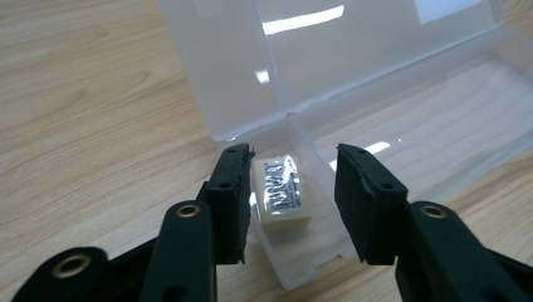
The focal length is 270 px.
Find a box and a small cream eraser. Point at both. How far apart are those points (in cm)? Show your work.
Box: pixel (396, 78), depth: about 17.2 cm
Small cream eraser: pixel (283, 205), depth: about 12.3 cm
Gap in the image plane: about 10.3 cm
Depth gap = 17.2 - 12.3 = 4.9 cm
Distance = sqrt(gap in the image plane^2 + depth gap^2) = sqrt(10.3^2 + 4.9^2) = 11.4 cm
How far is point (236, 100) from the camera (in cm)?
13.5
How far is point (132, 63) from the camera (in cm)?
19.8
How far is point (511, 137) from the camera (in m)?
0.158
